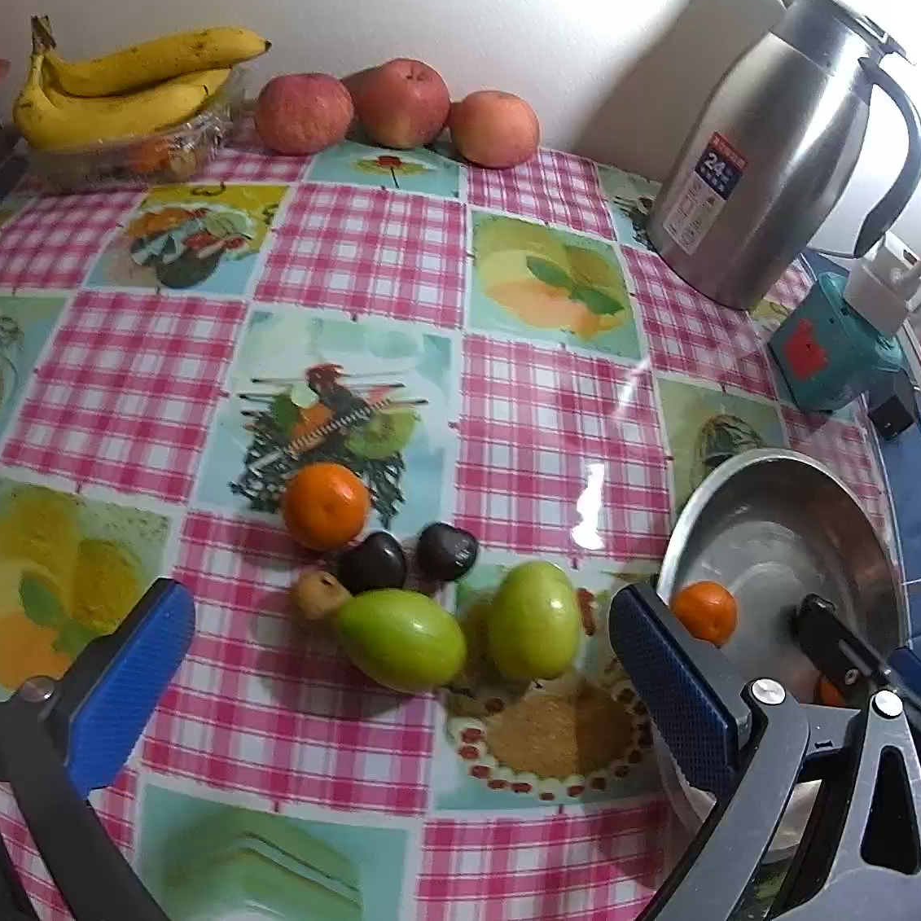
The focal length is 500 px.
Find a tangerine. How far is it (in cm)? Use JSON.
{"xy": [323, 503], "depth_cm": 19.1}
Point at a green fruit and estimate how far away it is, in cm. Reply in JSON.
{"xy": [536, 610], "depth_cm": 17.6}
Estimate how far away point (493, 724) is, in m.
0.18
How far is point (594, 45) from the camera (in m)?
0.30
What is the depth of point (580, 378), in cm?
27.0
